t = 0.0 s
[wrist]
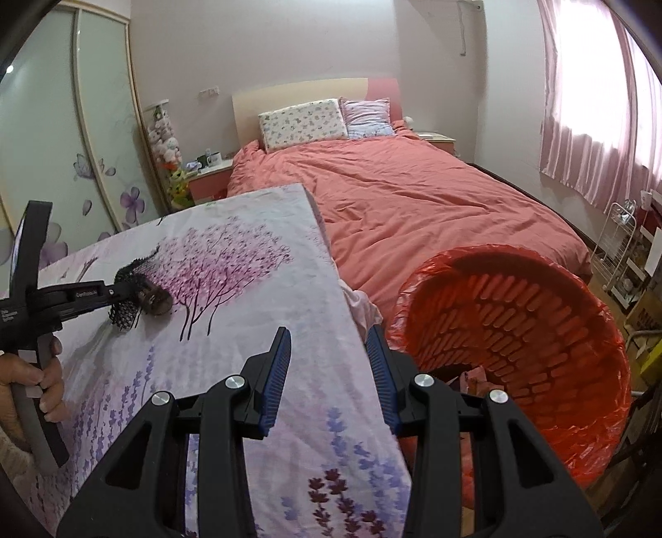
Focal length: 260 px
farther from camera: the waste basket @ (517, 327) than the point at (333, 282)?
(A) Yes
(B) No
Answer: (A) Yes
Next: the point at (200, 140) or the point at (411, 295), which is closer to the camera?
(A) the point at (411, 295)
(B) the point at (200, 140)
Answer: (A) the point at (411, 295)
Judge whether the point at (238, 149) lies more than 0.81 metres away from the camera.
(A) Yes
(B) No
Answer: (A) Yes
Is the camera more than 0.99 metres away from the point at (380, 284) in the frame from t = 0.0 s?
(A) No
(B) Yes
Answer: (A) No
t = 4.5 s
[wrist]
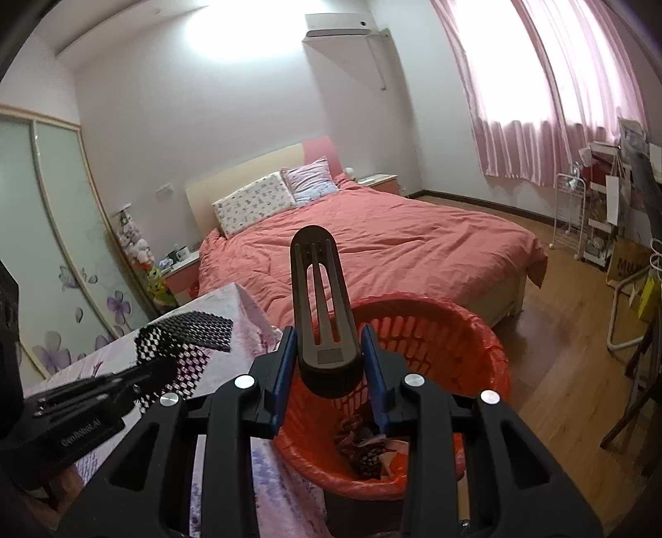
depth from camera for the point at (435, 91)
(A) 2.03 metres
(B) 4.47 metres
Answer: (A) 2.03 metres
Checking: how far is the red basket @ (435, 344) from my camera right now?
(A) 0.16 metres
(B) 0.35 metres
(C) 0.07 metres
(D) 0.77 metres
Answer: (B) 0.35 metres
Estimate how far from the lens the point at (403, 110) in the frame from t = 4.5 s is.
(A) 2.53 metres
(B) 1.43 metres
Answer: (A) 2.53 metres
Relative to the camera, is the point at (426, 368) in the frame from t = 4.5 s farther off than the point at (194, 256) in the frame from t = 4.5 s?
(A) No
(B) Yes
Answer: (A) No
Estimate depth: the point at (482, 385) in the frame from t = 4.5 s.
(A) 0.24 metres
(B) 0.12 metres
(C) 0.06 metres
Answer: (A) 0.24 metres
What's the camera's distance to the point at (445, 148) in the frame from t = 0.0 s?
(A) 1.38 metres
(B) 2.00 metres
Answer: (B) 2.00 metres
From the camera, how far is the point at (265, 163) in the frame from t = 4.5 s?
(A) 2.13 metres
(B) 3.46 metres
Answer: (A) 2.13 metres
